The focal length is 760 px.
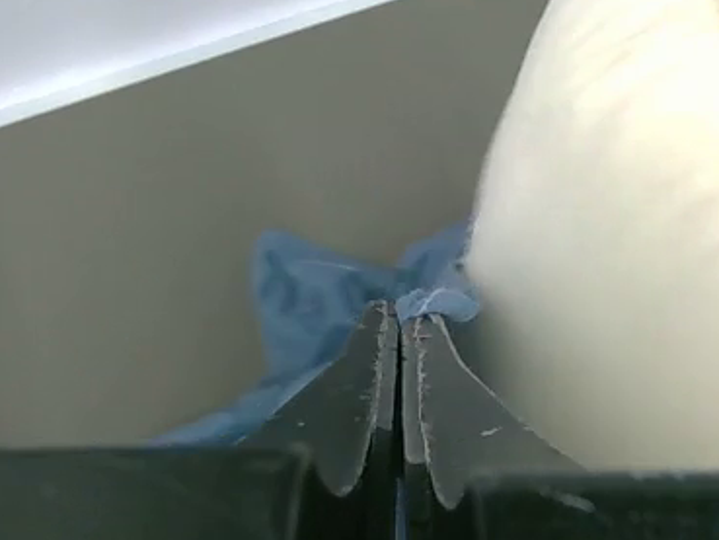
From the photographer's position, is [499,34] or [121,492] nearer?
[121,492]

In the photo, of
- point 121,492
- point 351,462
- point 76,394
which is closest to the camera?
point 121,492

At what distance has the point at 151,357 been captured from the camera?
1.993 feet

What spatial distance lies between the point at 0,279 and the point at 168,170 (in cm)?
16.3

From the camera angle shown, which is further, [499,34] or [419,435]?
[499,34]

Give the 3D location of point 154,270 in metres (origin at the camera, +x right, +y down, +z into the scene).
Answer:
(-0.170, 0.000, 0.637)

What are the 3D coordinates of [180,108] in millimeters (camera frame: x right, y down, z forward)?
(-167, -150, 701)

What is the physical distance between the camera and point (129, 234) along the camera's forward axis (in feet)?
2.126

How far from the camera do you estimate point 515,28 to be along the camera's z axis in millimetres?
756

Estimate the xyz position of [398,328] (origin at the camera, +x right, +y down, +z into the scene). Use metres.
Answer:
(0.006, 0.010, 0.125)

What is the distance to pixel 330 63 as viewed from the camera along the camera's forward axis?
72.7cm

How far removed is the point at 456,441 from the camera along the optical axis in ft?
0.263

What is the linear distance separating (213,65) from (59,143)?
0.158 metres

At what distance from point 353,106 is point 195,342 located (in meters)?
0.263

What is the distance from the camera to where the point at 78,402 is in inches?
23.34

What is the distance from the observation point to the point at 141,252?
0.642m

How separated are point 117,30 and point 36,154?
0.133 m

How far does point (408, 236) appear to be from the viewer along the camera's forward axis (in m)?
0.655

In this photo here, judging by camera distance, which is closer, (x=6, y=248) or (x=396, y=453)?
(x=396, y=453)

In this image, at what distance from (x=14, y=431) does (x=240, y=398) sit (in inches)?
6.66

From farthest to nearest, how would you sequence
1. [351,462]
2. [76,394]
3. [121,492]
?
[76,394]
[351,462]
[121,492]

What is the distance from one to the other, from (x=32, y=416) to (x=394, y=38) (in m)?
0.470

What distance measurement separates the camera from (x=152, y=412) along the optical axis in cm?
59.1
